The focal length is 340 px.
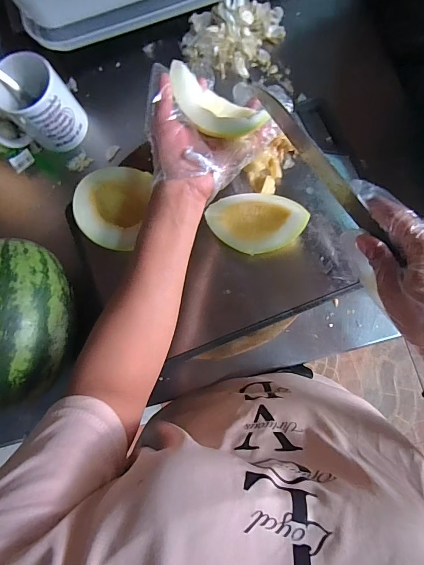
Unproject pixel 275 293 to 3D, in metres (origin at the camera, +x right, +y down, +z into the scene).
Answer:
(0.087, 0.015, 0.476)

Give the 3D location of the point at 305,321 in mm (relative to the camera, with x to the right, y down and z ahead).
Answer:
(117, 49, 429)

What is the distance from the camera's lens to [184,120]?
33.5cm

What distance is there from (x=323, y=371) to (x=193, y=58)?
3.472 feet

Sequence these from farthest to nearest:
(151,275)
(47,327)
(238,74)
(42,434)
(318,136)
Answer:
(238,74) → (318,136) → (47,327) → (151,275) → (42,434)

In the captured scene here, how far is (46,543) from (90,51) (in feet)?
1.868

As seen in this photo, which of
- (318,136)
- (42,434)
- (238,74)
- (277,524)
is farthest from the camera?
(238,74)

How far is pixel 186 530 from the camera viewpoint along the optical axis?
0.548 feet

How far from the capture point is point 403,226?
263 millimetres

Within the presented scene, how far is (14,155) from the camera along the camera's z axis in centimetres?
49.8

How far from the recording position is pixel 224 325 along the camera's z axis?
47.4 cm

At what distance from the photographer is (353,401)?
1.222 ft

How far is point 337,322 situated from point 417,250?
18.4cm

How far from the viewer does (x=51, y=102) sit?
0.418 m

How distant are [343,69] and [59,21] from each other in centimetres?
37.3

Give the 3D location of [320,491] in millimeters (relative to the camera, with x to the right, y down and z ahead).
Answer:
(66, 126, 207)

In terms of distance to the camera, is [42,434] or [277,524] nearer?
[277,524]

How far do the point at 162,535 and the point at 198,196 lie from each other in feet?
0.856

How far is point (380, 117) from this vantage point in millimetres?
486

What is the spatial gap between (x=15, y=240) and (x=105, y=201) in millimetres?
106

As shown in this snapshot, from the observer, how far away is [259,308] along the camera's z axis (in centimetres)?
47.7

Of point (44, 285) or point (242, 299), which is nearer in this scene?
point (44, 285)

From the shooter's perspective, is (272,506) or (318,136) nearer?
(272,506)
